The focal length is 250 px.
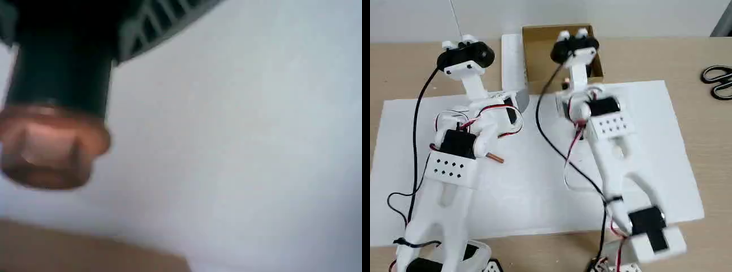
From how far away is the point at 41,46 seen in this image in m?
0.069

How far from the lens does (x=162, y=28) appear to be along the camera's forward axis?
0.085 m

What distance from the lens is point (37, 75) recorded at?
0.220 feet

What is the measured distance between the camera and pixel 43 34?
0.070 m

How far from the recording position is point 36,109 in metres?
0.066

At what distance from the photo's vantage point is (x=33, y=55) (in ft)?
0.225

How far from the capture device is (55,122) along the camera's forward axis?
67 millimetres

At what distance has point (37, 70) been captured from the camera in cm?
6.7

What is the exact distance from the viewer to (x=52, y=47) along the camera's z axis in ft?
0.227
